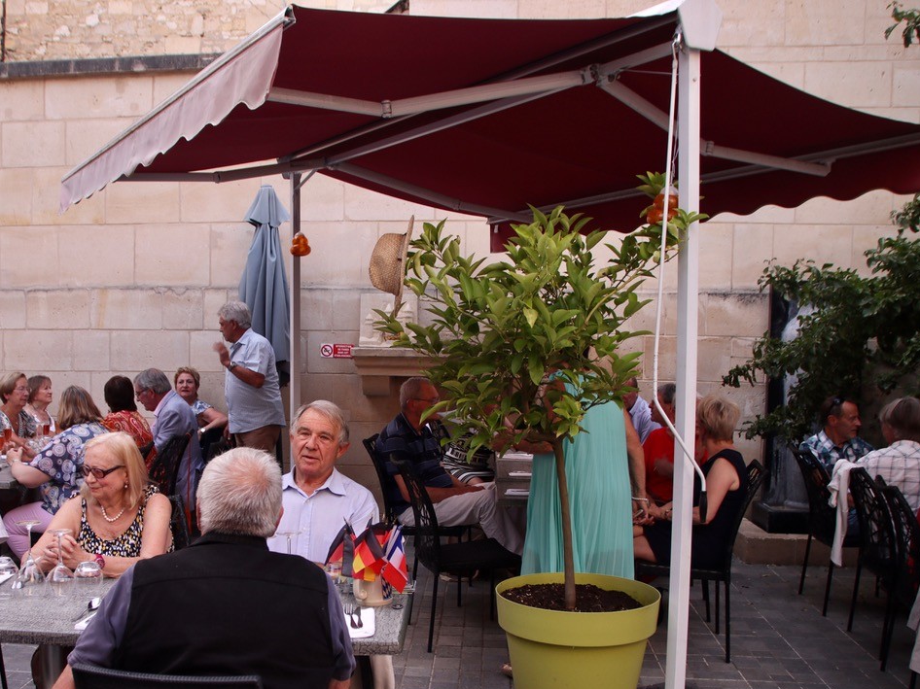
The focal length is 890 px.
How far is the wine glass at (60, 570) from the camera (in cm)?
294.1
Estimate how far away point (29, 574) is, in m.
2.951
